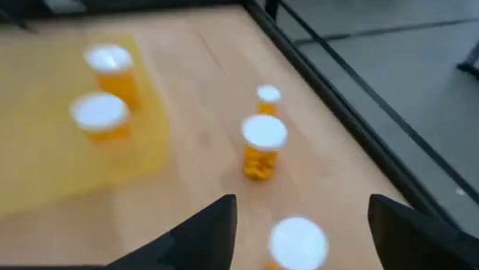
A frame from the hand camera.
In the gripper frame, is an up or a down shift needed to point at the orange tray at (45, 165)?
Down
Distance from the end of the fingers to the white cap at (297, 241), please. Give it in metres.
Approx. 0.128 metres
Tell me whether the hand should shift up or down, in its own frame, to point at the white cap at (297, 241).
Down
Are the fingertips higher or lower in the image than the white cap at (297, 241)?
Higher
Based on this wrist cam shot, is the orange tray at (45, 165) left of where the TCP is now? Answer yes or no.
Yes
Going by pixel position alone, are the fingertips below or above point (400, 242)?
Above
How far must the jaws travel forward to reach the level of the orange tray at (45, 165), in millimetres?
Approx. 188 millimetres
